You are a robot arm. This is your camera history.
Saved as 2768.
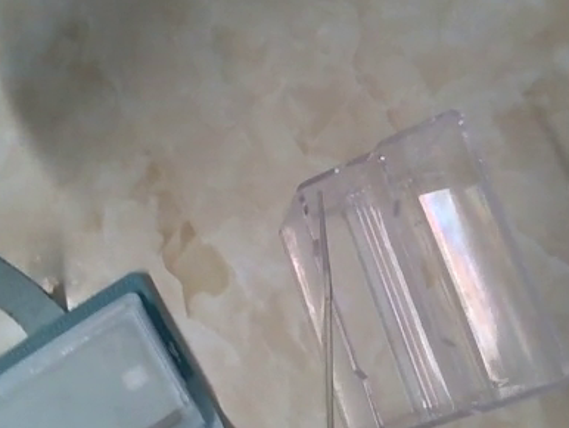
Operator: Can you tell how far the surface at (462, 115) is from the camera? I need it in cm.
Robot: It's roughly 27.2 cm from the lens.
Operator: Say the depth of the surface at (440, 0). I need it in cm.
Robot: 29.0 cm.
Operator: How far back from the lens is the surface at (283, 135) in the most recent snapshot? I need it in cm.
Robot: Approximately 28.8 cm.
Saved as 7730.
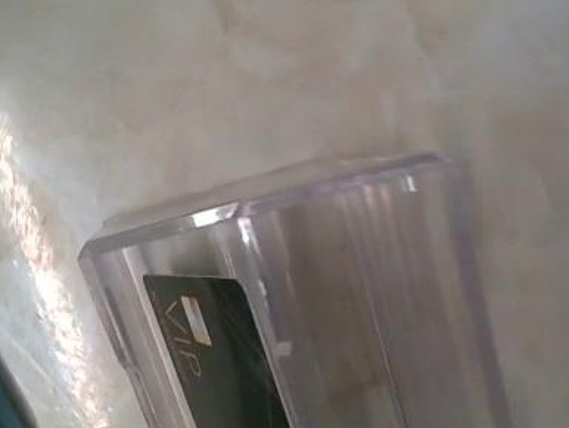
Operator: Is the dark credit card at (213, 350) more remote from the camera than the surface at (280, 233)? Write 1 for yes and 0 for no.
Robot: 0
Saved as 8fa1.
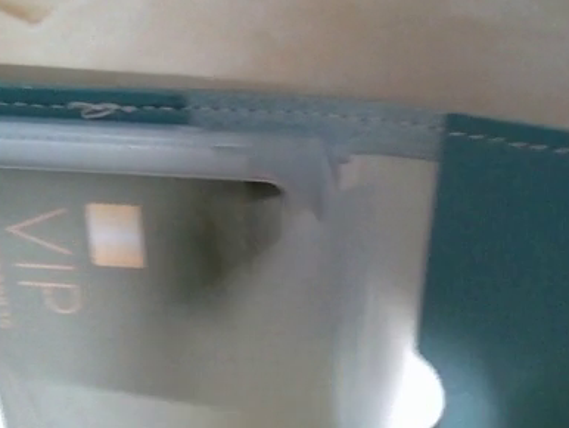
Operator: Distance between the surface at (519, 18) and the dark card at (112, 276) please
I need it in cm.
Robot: Somewhere around 8.2 cm.
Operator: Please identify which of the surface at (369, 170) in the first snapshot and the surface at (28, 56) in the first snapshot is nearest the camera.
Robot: Going with the surface at (369, 170) in the first snapshot.
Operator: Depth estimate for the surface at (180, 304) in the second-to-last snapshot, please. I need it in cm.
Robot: 12.9 cm or so.
